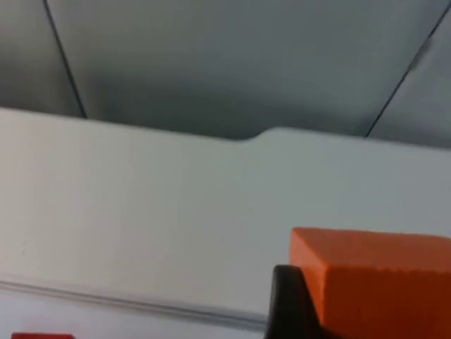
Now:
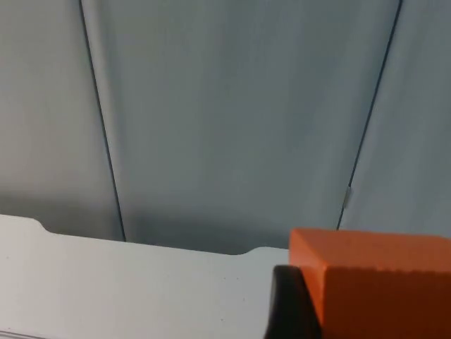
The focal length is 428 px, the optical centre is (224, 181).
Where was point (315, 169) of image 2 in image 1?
[380, 10]
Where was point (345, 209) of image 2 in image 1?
[411, 74]
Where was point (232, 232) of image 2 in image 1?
[235, 104]
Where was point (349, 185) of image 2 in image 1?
[430, 36]
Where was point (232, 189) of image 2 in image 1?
[240, 43]
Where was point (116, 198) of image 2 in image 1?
[60, 53]
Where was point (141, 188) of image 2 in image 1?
[96, 39]
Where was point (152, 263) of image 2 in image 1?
[123, 152]
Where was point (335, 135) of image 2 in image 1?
out of view
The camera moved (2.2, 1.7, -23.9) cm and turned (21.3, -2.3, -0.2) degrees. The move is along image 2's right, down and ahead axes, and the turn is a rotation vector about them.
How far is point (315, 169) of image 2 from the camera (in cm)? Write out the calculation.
In image 1: (380, 10)
Lens distortion: small
Corrected for the turn = (380, 10) rotated by (-21.3, 2.3, 0.2) degrees = (388, 177)
Disparity in x = 388 - 315 = 73 px
Pixels from centre = 388 - 224 = 164 px
Depth = (focal length * move right - pixels from centre * move ahead) / disparity = (428 * 2.2 - 164 * (-23.9)) / 73 = (941.6 - (-3919.6)) / 73 = 4861.2 / 73 = 66.6 cm
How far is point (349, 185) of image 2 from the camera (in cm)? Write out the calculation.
In image 1: (430, 36)
Lens distortion: small
Corrected for the turn = (430, 36) rotated by (-21.3, 2.3, 0.2) degrees = (440, 200)
Disparity in x = 440 - 349 = 91 px
Pixels from centre = 440 - 224 = 216 px
Depth = (focal length * move right - pixels from centre * move ahead) / disparity = (428 * 2.2 - 216 * (-23.9)) / 91 = (941.6 - (-5162.4)) / 91 = 6104 / 91 = 67.1 cm
